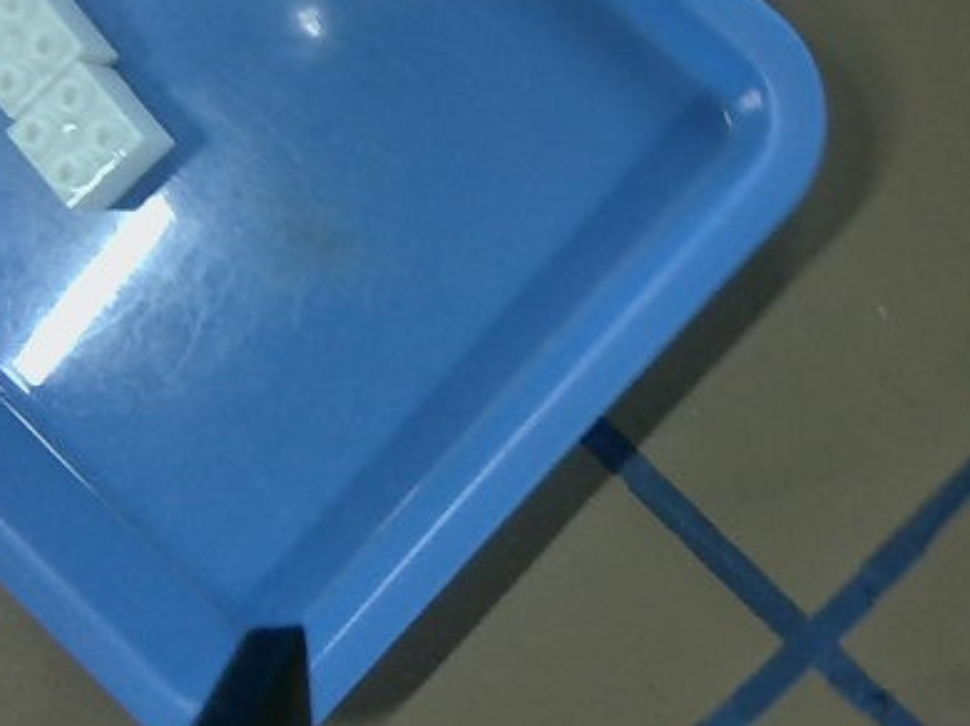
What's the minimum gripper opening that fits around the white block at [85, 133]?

Around 1.4 inches

